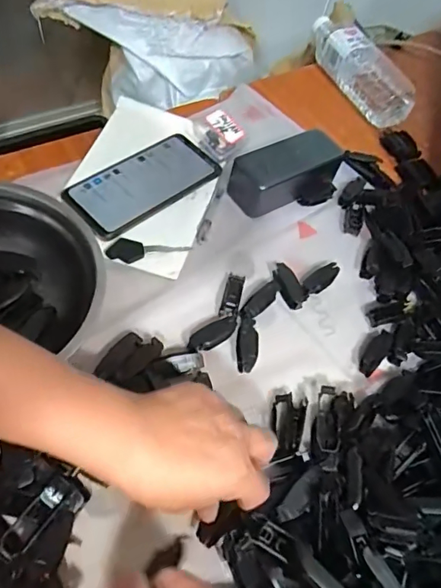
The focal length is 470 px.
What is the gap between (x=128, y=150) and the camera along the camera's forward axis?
52.2cm

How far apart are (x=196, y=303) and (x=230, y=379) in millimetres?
79

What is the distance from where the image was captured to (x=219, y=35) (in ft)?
3.390

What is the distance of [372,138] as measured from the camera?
613mm

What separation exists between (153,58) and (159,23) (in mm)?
73

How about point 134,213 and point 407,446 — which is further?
point 134,213

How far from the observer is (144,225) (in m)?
0.479

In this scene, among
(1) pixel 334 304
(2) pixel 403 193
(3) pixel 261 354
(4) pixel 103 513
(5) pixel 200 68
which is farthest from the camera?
(5) pixel 200 68

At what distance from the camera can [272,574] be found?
307 millimetres

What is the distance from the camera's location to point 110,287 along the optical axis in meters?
0.440

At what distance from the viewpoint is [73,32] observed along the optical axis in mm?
1090

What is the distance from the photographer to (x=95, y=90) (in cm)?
127.3

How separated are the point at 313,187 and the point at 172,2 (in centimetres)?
76.2

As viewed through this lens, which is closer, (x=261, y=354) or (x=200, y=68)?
(x=261, y=354)

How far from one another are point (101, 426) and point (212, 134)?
0.390 metres

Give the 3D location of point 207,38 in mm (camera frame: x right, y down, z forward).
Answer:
(-29, -557, 1021)

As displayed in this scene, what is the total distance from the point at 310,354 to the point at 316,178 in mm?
206

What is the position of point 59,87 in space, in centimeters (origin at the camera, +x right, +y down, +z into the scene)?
(-45.3, -58.1, 131.5)

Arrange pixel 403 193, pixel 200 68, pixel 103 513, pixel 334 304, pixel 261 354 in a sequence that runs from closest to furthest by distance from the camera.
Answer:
pixel 103 513, pixel 261 354, pixel 334 304, pixel 403 193, pixel 200 68

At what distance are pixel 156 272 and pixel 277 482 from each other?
0.221m

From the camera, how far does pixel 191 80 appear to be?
3.574 ft

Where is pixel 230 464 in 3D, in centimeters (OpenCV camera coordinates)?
(0.6, 10.3, 28.3)

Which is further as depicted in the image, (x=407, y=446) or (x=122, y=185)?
(x=122, y=185)
